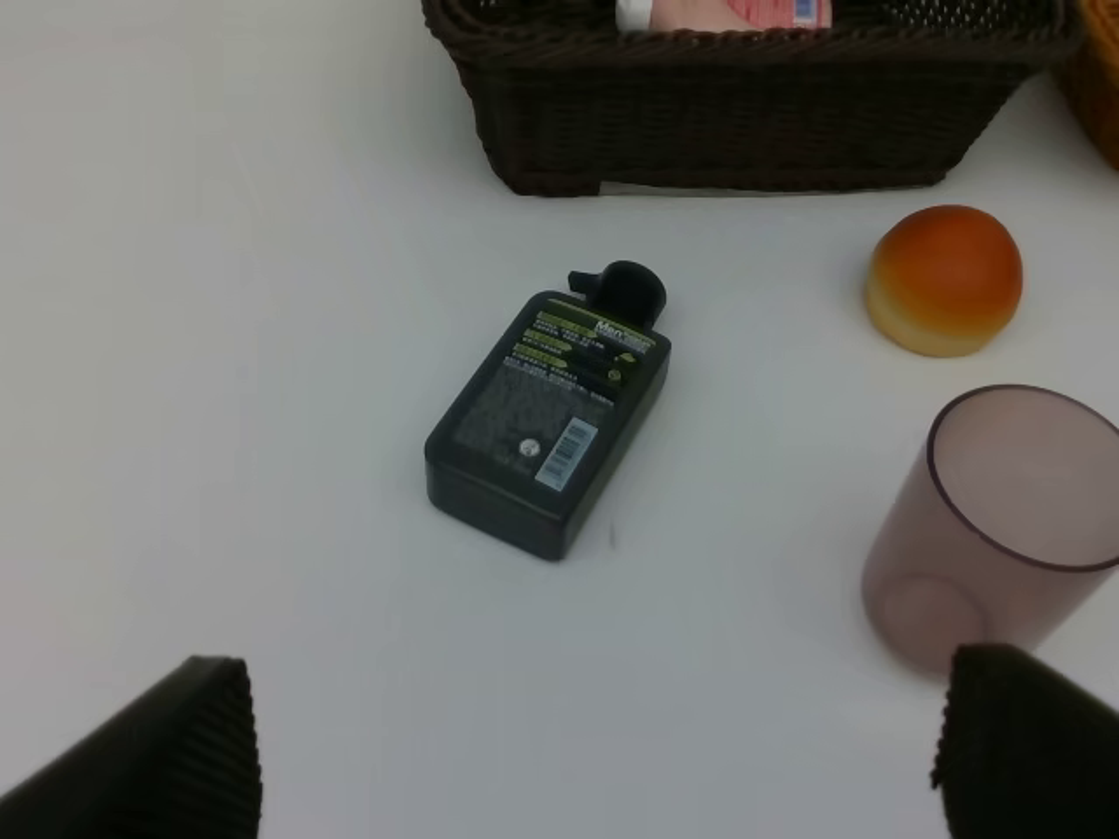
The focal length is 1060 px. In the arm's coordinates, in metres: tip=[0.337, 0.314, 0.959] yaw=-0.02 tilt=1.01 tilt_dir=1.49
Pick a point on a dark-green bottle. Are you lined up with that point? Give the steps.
Dark-green bottle: pixel (553, 409)
Spot straight below the gripper: below the image
Error right in the image ≈ 0.013 m
Error up in the image ≈ 0.191 m
Image right, in the arm's axes = (cos(yaw), sin(yaw)) = (cos(-0.02), sin(-0.02)) = (1.000, -0.020)
Image up, in the arm's axes = (-sin(yaw), cos(yaw)) = (0.020, 1.000)
Move = error right * image right + error up * image up = 0.013 * (1.000, -0.020) + 0.191 * (0.020, 1.000) = (0.017, 0.191) m
Goal = tip + move = (0.337, 0.314) + (0.017, 0.191) = (0.354, 0.505) m
Distance to move = sqrt(0.017^2 + 0.191^2) = 0.192 m
Lined up (within 0.02 m)? 0.192 >= 0.02, so no
